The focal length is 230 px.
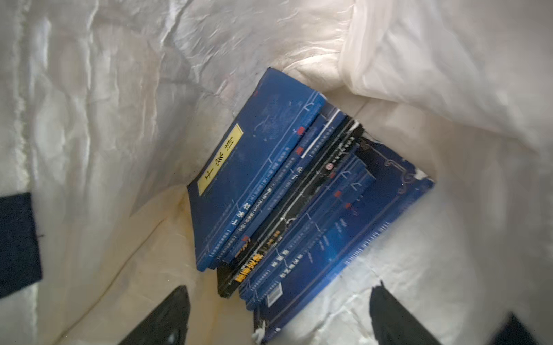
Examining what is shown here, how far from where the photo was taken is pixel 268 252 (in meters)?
0.22

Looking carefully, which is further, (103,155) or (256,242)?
(256,242)

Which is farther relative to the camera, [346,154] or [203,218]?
[203,218]

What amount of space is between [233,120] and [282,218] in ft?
0.44

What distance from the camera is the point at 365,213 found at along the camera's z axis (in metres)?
0.19

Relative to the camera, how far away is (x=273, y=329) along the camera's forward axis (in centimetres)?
20.7

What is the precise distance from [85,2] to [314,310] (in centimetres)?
24.8

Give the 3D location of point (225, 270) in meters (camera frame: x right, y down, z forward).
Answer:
(-0.050, 0.090, 0.226)

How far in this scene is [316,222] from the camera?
0.676 feet

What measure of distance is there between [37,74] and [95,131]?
37 millimetres

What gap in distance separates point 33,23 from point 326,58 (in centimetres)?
22.9

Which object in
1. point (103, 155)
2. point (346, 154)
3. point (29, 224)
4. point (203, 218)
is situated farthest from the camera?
point (203, 218)

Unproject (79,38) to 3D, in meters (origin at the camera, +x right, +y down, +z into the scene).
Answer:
(-0.091, -0.058, 0.108)

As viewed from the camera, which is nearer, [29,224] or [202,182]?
[29,224]

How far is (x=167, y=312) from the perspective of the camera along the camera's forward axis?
79 millimetres

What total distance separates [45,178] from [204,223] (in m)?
0.14

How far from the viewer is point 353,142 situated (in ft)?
0.61

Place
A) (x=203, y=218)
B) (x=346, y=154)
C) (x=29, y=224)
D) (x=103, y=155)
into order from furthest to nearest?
(x=203, y=218)
(x=346, y=154)
(x=103, y=155)
(x=29, y=224)

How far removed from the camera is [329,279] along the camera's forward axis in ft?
0.62

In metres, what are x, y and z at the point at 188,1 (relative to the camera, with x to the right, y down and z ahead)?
(-0.058, -0.105, 0.152)

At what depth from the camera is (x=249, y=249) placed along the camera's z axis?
0.22 m

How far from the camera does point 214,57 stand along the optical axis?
21.0cm

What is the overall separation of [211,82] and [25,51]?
0.15 m
